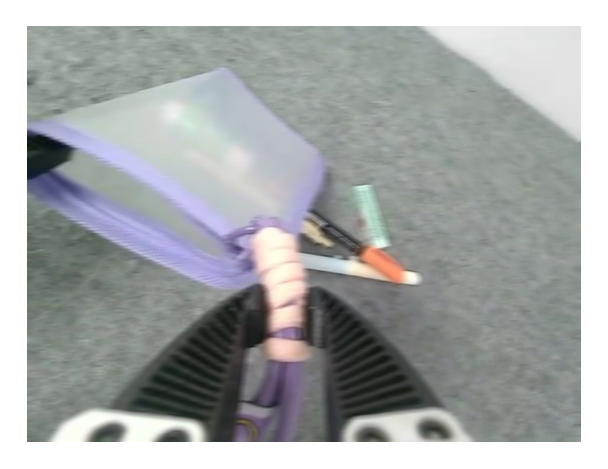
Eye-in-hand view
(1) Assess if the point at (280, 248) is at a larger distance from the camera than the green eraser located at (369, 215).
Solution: No.
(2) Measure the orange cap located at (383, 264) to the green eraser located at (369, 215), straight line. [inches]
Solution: About 1.8 inches.
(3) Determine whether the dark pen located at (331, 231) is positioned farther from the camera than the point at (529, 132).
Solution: No.
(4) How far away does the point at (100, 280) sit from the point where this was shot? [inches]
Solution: About 10.8 inches.
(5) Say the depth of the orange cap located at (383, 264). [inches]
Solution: About 13.0 inches.
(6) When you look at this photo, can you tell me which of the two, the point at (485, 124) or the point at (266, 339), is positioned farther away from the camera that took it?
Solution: The point at (485, 124).
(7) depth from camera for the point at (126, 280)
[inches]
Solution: About 11.1 inches.
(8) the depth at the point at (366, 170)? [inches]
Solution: About 14.9 inches.
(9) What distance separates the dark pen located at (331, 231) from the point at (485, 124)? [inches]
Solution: About 9.7 inches.
